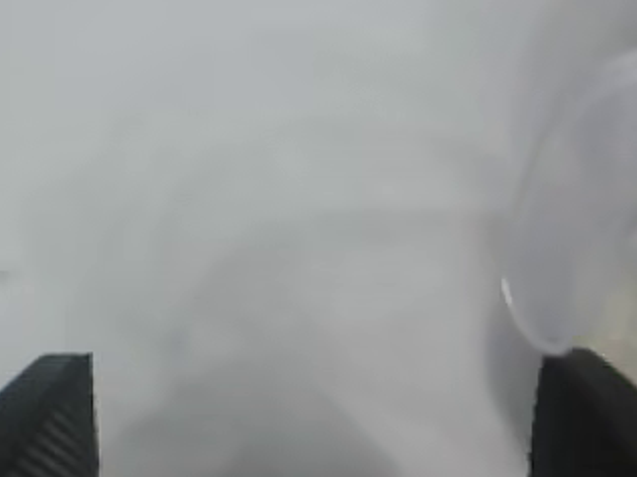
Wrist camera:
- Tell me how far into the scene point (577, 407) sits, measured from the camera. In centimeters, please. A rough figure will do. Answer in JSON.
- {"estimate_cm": 11}
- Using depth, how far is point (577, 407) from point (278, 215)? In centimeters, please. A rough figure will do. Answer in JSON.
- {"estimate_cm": 10}
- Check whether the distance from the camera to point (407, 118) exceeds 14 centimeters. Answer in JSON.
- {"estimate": true}
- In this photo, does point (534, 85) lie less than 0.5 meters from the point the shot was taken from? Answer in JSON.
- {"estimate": true}
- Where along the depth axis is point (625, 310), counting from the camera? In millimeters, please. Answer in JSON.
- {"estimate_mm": 174}
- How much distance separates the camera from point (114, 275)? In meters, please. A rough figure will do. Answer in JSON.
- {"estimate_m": 0.18}
